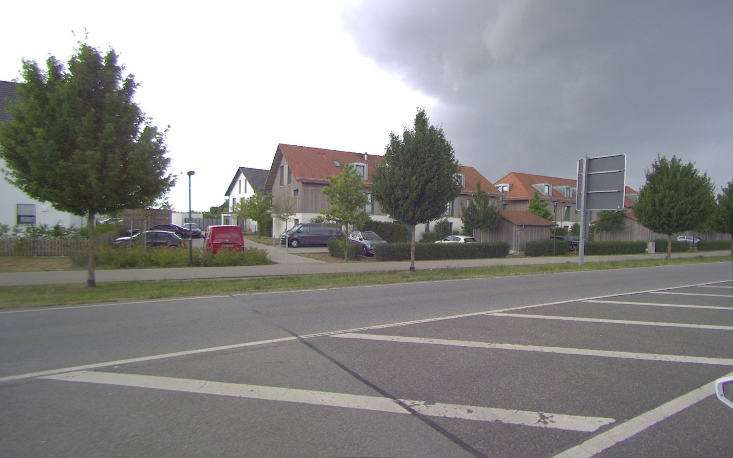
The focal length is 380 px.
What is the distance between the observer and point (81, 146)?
32.8 feet

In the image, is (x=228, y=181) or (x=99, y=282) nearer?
(x=99, y=282)

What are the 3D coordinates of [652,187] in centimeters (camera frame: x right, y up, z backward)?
(2192, 327, -2909)

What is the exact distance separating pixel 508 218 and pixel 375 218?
12.6 m

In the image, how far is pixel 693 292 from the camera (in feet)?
30.7

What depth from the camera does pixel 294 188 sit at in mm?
38684

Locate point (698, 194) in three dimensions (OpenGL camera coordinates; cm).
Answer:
(2307, 248, -2633)

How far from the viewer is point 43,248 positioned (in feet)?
61.0

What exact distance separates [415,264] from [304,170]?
20.8 metres

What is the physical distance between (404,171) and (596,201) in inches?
465

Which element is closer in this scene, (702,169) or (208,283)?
(208,283)

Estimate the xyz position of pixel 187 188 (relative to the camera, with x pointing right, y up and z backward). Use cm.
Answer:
(-822, 186, -1699)

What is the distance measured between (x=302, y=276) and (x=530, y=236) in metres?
22.6

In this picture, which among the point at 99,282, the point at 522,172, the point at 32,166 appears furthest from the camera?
the point at 522,172

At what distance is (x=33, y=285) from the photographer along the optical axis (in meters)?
11.0

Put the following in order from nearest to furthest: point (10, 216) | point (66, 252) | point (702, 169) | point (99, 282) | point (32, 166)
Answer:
point (32, 166) < point (99, 282) < point (66, 252) < point (10, 216) < point (702, 169)

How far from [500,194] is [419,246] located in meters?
38.7

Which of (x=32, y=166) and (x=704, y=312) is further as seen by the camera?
(x=32, y=166)

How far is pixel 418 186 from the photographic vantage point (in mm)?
16141

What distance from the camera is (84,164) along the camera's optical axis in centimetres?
940

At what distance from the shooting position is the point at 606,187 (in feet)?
66.4

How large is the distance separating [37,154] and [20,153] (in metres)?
0.85

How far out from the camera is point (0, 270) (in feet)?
43.1
